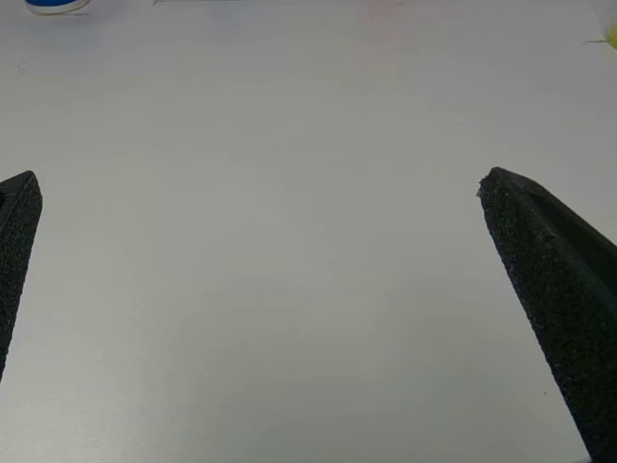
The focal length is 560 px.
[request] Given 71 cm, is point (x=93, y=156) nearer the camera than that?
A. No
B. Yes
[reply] B
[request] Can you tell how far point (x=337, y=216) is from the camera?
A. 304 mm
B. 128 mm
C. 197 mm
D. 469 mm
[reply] A
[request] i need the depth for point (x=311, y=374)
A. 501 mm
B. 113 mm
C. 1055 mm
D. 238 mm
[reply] D
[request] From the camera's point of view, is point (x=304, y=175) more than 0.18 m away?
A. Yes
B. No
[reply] A
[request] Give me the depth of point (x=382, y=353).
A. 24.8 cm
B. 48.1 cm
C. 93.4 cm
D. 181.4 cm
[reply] A
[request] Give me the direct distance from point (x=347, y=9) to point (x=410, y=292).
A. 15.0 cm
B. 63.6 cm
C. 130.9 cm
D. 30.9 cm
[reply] D
